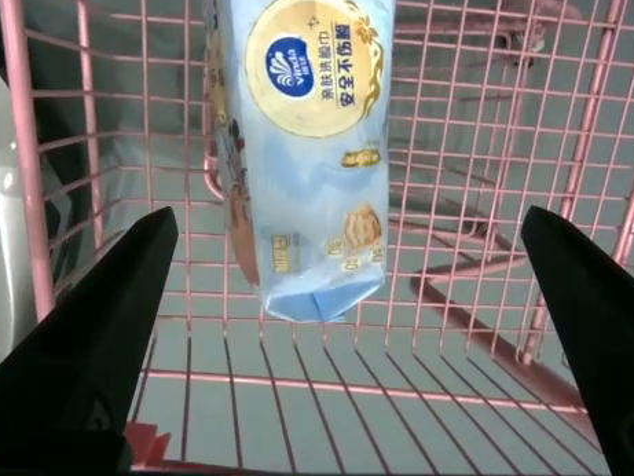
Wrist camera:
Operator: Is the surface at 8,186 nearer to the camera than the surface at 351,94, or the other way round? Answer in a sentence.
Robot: Weighing the surface at 351,94 against the surface at 8,186 for camera distance, the nearer is the surface at 351,94.
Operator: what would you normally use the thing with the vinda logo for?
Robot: wiping or cleaning your face
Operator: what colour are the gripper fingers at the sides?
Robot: black
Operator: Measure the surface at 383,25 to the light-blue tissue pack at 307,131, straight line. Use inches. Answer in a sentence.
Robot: The light-blue tissue pack at 307,131 lies at a distance from the surface at 383,25 of about 2 inches.
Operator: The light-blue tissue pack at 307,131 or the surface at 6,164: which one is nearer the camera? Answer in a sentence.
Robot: Between the light-blue tissue pack at 307,131 and the surface at 6,164, the one more in the foreground is the light-blue tissue pack at 307,131.
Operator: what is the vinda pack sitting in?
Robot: it's in a wire basket.
